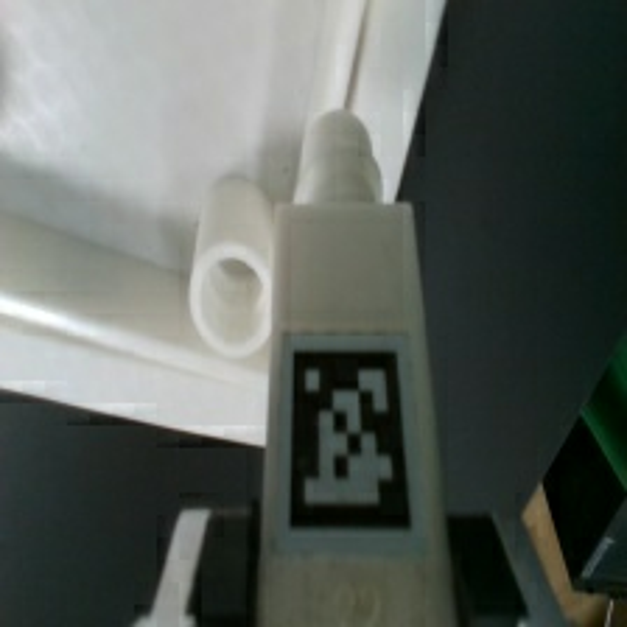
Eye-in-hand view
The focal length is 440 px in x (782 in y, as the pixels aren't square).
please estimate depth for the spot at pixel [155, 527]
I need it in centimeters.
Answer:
The camera is 27 cm from the spot at pixel [155, 527].
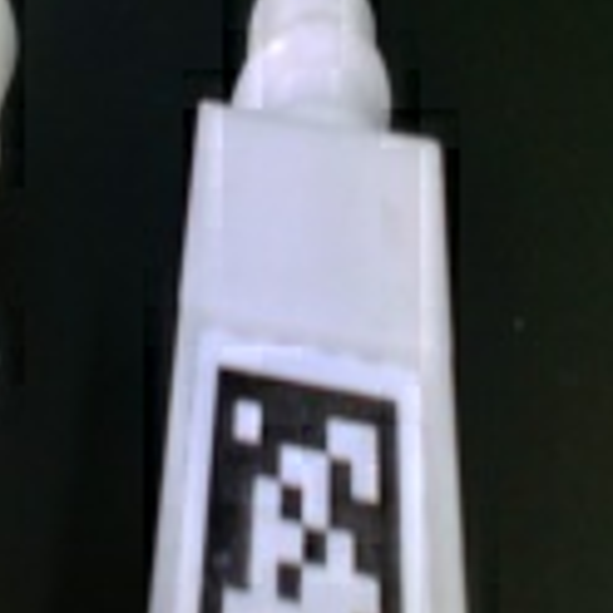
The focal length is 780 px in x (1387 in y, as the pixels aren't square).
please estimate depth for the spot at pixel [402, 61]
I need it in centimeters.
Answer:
The camera is 15 cm from the spot at pixel [402, 61].
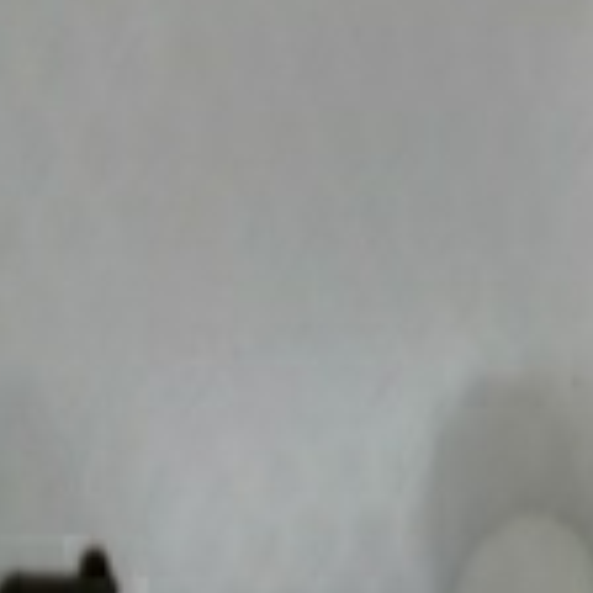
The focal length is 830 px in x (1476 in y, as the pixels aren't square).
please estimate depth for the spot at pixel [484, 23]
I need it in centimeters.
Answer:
The camera is 13 cm from the spot at pixel [484, 23].
